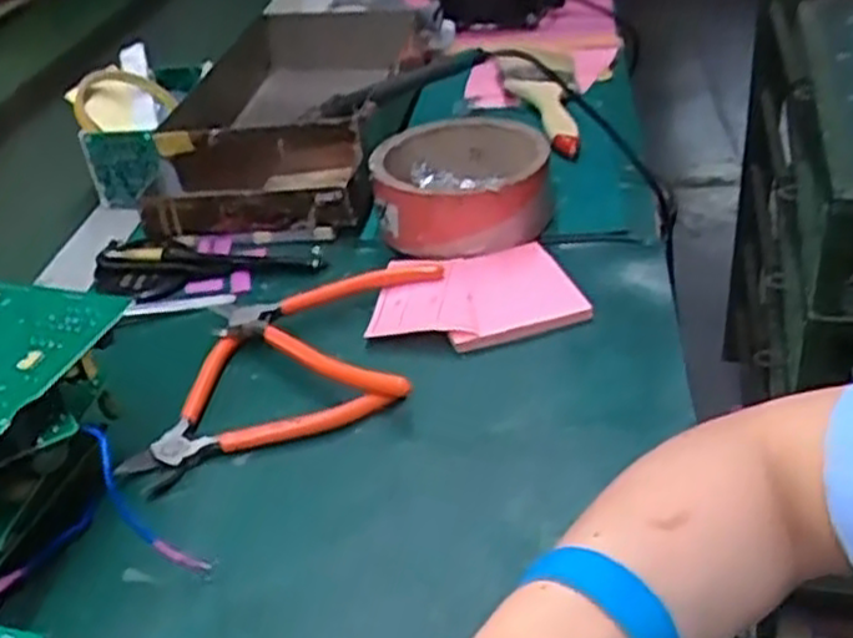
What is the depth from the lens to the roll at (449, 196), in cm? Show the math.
Opposite edges: (372, 186), (551, 186)
True size parallel to the image plane ≈ 12.9 cm
Apparent size = 551 − 372 = 179 px
Focal length ≈ 900 px
Distance from the camera = focal length × true size ÷ apparent size = 900 × 12.9 ÷ 179 = 64.9 cm
